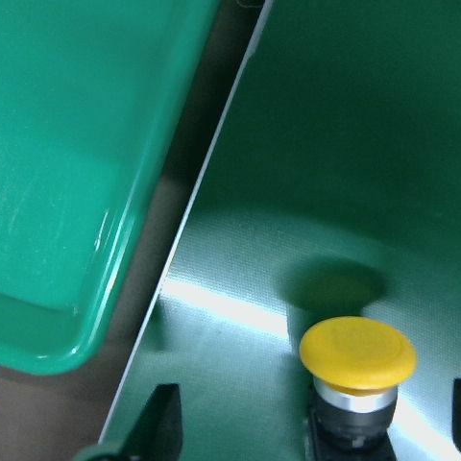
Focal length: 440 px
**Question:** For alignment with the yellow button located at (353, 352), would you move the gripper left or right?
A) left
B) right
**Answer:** B

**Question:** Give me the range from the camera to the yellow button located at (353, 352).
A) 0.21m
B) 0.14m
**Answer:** B

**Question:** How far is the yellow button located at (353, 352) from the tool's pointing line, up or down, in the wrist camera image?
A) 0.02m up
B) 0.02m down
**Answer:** A

